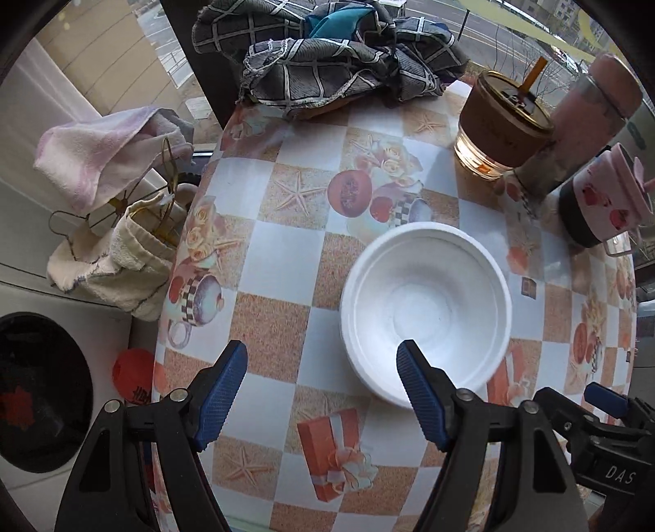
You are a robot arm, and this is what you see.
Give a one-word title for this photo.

Tabletop

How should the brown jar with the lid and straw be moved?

keep it upright

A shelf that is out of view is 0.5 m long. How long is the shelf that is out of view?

The shelf is 0.5 m long.

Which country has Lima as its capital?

Peru

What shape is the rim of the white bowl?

round

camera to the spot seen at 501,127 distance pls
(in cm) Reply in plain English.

Somewhere near 14.1 centimeters.

